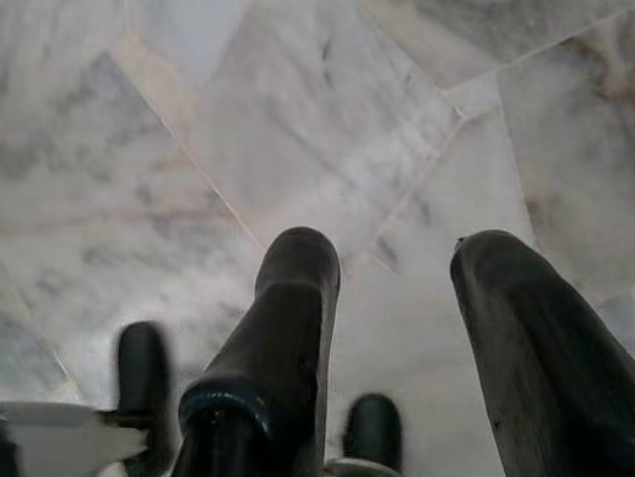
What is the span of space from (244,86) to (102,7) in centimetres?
26.4

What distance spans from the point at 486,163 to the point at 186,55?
1.461 ft

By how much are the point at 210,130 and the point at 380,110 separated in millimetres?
238

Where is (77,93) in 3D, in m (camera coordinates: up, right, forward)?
(0.214, -0.356, 0.722)

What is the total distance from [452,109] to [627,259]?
0.925 ft

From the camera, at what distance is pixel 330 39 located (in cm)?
68.1

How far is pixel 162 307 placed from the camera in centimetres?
67.3

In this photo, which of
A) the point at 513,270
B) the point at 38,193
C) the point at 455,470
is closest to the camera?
the point at 513,270

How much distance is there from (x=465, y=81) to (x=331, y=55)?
18.5 cm

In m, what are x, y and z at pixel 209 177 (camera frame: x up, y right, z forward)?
(0.085, -0.151, 0.682)

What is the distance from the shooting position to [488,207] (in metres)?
0.631

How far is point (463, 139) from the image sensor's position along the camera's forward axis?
2.108ft

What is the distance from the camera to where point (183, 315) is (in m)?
0.669

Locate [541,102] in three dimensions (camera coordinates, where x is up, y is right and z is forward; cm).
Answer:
(17.6, 28.9, 63.3)

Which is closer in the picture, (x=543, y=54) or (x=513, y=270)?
(x=513, y=270)

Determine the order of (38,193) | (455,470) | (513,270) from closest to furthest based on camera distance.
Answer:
(513,270), (455,470), (38,193)

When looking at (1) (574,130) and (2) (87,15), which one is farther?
(2) (87,15)

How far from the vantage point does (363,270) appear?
64.3 cm

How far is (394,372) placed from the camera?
62.5 centimetres

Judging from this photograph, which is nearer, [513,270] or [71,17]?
[513,270]

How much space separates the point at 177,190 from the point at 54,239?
0.192 m

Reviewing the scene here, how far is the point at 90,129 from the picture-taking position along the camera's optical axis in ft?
2.339

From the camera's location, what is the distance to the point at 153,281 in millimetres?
678
